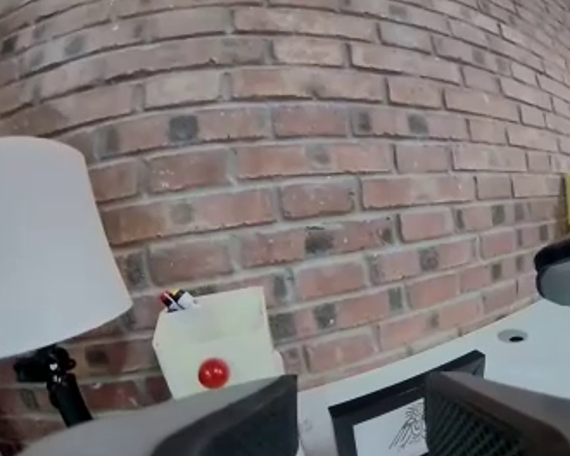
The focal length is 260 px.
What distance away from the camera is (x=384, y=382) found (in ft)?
1.082

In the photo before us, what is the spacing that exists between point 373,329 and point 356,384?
0.299 ft

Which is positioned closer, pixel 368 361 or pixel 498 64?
pixel 368 361

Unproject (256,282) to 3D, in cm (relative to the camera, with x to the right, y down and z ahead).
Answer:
(-4.0, 7.4, 36.0)

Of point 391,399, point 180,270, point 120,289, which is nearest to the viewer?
point 391,399

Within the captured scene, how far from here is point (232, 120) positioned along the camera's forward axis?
0.359 m

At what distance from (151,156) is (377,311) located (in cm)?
39.5

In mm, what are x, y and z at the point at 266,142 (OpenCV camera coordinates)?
(-28, -118, 366)

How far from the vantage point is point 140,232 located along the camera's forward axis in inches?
13.61

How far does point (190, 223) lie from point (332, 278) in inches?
8.20

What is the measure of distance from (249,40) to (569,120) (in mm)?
860

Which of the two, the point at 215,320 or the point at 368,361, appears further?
the point at 368,361

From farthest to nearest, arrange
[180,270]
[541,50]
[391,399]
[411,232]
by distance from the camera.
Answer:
[541,50] > [411,232] > [180,270] > [391,399]

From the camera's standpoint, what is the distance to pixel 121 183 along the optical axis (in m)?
0.344

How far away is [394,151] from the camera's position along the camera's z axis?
15.16 inches

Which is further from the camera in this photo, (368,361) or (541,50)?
(541,50)

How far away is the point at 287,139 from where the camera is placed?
1.208 feet

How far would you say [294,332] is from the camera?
1.192ft

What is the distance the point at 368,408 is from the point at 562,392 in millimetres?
281

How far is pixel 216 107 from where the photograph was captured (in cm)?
35.7

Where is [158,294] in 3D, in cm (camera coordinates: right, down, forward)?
(-17.3, 8.5, 34.6)

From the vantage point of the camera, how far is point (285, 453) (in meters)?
0.076

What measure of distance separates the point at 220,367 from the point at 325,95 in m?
0.375
